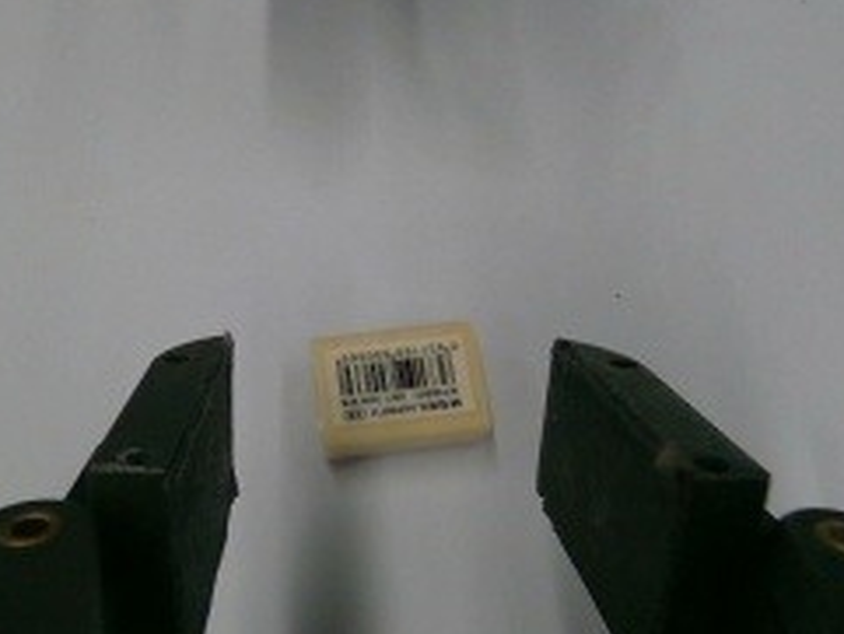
The barcode label at pixel (x=400, y=383) is at a depth of 14.8 cm.
The longest visible dimension of the barcode label at pixel (x=400, y=383) is 2.6 cm.
Width-wise, the barcode label at pixel (x=400, y=383) comes in at 1.5 cm.
